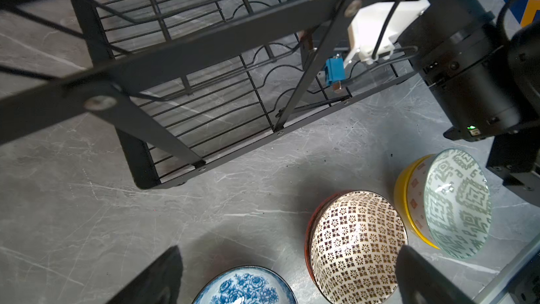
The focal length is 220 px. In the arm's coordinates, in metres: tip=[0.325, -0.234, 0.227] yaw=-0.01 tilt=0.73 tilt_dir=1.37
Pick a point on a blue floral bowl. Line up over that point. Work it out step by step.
Blue floral bowl: at (246, 303)
Going straight down, the gripper lands at: (261, 213)
Offset right in the picture ≈ -0.014 m
Offset up in the picture ≈ -0.096 m
Picture right, in the arm's axes = (cos(yaw), sin(yaw)) = (cos(-0.01), sin(-0.01)) = (1.000, -0.010)
Picture up, in the arm's axes = (-sin(yaw), cos(yaw)) = (0.010, 1.000)
Move = offset right × picture right + offset up × picture up = -0.014 × (1.000, -0.010) + (-0.096) × (0.010, 1.000) = (-0.015, -0.096) m
New position = tip + move = (0.325, -0.234) + (-0.015, -0.096) = (0.310, -0.330) m
Distance to move = √((-0.015)² + (-0.096)²) = 0.097 m
Lined up already (within 0.02 m)? 0.097 ≥ 0.02, so no
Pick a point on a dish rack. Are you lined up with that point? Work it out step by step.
Dish rack: at (209, 43)
Going straight down, the gripper lands at: (261, 213)
Offset right in the picture ≈ -0.033 m
Offset up in the picture ≈ 0.072 m
Picture right, in the arm's axes = (cos(yaw), sin(yaw)) = (cos(-0.01), sin(-0.01)) = (1.000, -0.010)
Picture up, in the arm's axes = (-sin(yaw), cos(yaw)) = (0.010, 1.000)
Move = offset right × picture right + offset up × picture up = -0.033 × (1.000, -0.010) + 0.072 × (0.010, 1.000) = (-0.032, 0.072) m
New position = tip + move = (0.325, -0.234) + (-0.032, 0.072) = (0.293, -0.162) m
Distance to move = √((-0.032)² + 0.072²) = 0.079 m
Lined up (within 0.02 m)? 0.079 ≥ 0.02, so no
